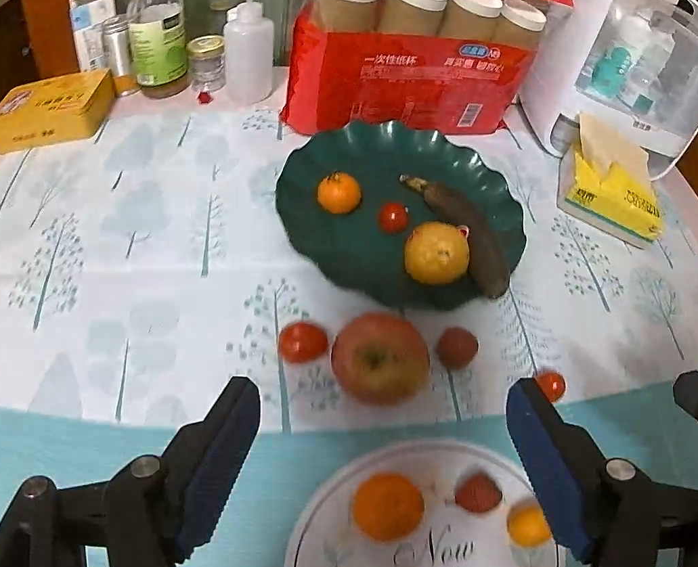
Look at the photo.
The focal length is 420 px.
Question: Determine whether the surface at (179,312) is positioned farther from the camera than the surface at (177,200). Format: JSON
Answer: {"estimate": false}

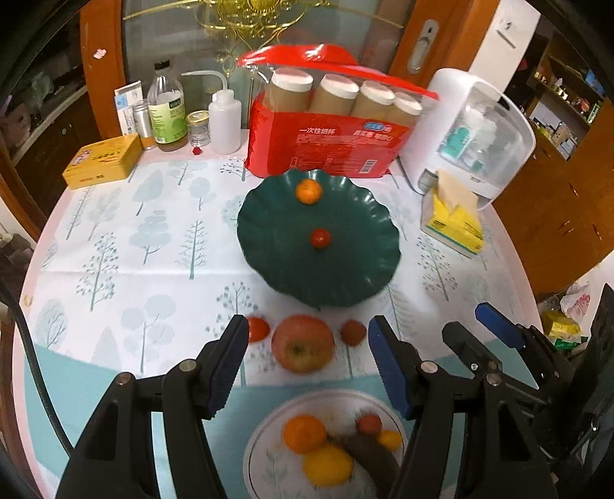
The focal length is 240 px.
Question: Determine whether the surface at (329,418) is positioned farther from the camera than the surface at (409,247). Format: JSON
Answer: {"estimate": false}

